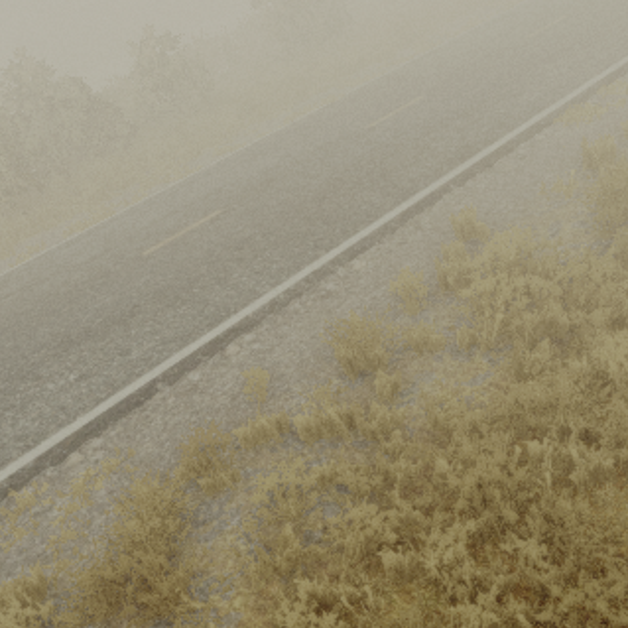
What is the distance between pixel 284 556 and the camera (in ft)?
15.6

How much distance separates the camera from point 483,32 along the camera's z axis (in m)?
19.7

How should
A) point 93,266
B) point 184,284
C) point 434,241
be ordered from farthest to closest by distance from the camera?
point 93,266, point 184,284, point 434,241

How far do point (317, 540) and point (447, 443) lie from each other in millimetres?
1531

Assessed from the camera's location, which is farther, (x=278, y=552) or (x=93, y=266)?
(x=93, y=266)

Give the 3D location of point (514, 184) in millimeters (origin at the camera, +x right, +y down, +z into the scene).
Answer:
(3143, -1948, 10225)

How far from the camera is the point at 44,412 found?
7.84m

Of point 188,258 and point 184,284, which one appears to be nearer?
point 184,284

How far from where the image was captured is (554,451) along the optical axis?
508 cm

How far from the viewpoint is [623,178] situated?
7.99 m

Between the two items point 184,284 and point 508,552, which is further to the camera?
point 184,284

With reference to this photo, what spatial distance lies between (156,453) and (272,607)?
8.53ft

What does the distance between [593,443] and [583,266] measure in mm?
2325

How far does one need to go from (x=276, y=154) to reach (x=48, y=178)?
851 centimetres

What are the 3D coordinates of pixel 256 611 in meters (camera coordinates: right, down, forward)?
(-0.45, 2.36, 4.68)

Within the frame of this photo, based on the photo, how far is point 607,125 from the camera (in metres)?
11.2

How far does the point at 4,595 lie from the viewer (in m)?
4.99

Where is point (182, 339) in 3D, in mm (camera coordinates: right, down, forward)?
(-1759, 390, 8520)

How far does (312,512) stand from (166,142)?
1558 centimetres

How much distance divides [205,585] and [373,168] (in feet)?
28.9

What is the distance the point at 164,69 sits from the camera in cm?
2212

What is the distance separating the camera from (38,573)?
17.5 feet

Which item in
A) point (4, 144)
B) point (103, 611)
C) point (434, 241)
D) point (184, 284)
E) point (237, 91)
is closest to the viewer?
point (103, 611)
